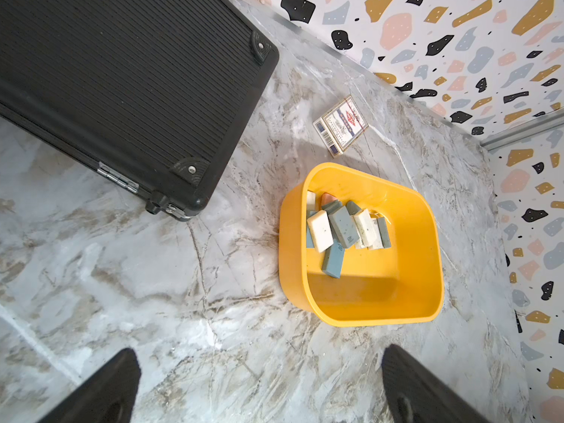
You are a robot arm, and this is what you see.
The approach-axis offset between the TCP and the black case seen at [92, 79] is 14.7 cm.
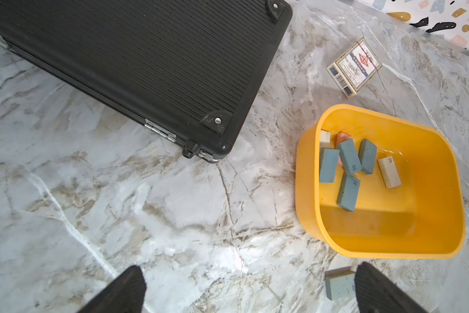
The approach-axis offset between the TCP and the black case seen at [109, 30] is 16.3 cm.
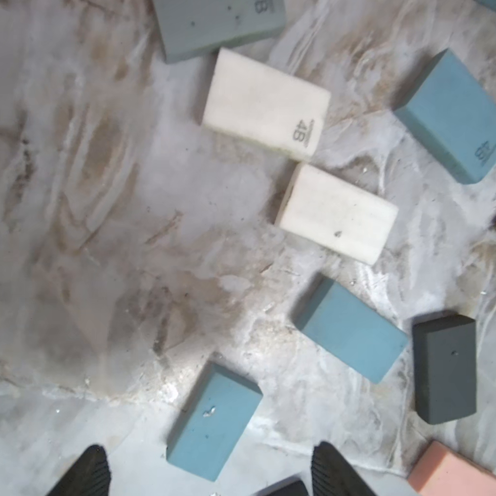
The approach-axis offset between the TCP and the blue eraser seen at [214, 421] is 3.6 cm.
